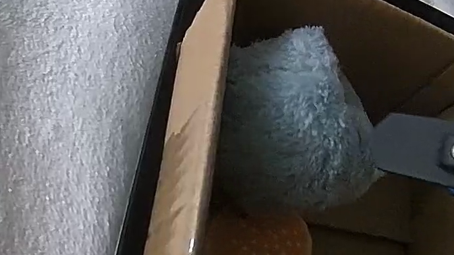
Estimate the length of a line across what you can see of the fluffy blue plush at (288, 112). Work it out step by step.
Real size ≈ 6.5 cm
Edge pixels: (279, 37), (300, 210)
Size in pixels = √((300 − 279)² + (210 − 37)²) = 174 px
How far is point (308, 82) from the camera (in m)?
0.162
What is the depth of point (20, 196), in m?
0.223
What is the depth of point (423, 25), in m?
0.183
